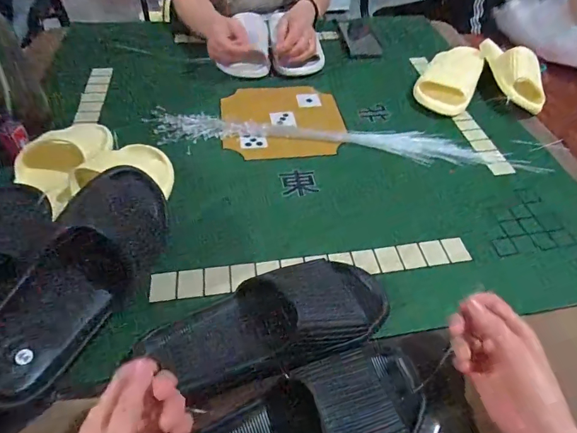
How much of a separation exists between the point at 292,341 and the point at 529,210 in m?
0.39

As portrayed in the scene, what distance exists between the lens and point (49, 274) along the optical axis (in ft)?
1.41

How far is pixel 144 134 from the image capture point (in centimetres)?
68.3

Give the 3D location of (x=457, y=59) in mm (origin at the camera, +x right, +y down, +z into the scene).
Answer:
(326, -303, 752)

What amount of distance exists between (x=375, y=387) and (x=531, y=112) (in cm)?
61.1

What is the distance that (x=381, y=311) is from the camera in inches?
17.21

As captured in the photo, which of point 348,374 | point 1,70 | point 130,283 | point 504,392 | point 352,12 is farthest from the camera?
point 352,12

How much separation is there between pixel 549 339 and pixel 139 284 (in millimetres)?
520

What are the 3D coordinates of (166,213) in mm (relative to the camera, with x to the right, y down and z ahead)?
(-155, -4, 526)

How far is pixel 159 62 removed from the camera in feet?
2.92

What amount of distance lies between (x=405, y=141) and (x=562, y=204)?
10.21 inches

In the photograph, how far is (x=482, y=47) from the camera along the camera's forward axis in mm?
865

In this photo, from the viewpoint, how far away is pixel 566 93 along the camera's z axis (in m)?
0.83

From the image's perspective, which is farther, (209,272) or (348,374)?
(209,272)

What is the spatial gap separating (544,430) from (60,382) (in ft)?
1.45

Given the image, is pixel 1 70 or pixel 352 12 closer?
pixel 1 70

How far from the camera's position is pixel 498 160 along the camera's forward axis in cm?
64.7

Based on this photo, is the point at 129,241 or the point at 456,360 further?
the point at 129,241

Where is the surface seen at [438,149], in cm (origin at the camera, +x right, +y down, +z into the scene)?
(25.5, -11.3, 66.4)

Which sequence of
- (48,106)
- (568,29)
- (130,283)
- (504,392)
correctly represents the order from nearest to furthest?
1. (504,392)
2. (130,283)
3. (48,106)
4. (568,29)

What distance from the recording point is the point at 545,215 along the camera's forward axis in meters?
0.55

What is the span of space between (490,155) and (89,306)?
0.63m

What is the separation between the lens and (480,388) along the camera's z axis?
1.181 feet
